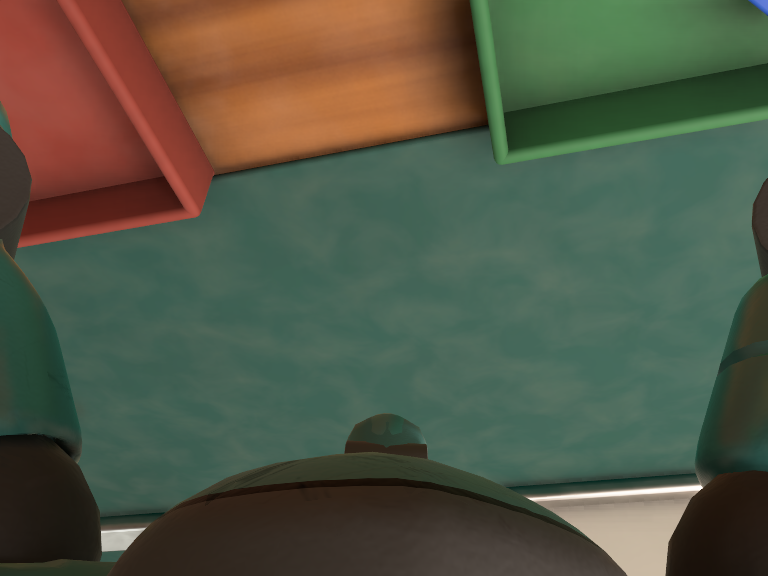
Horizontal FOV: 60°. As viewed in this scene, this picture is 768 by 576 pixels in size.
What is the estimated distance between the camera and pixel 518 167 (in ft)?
1.298

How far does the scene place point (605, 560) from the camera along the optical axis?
0.120 feet

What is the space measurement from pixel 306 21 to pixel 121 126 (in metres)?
0.128

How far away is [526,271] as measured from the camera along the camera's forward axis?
46.2 centimetres

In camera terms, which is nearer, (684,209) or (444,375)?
(684,209)

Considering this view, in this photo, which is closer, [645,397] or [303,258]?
[303,258]

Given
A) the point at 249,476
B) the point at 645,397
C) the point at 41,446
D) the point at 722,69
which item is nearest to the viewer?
the point at 249,476

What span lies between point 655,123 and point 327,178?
187 mm

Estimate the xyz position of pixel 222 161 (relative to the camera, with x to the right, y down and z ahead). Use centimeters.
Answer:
(-10.0, -7.8, 41.0)

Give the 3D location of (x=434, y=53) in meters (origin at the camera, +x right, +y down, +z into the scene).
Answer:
(0.027, -0.124, 0.352)

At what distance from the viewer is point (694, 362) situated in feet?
1.751

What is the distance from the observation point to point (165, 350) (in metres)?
0.547

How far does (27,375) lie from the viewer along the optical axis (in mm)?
63

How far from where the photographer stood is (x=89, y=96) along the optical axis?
0.371m

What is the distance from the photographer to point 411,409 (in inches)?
23.69

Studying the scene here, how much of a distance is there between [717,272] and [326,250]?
0.269m

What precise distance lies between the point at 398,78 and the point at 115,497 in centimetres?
62.6

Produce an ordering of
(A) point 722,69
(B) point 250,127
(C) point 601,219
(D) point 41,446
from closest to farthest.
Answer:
(D) point 41,446
(A) point 722,69
(B) point 250,127
(C) point 601,219

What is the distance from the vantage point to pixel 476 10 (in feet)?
0.946

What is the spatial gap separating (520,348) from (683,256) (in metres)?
0.142

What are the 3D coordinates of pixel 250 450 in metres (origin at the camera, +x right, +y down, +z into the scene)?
(-0.135, 0.164, 0.671)

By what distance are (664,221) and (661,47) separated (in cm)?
12.3

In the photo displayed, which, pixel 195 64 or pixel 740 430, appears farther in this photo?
pixel 195 64
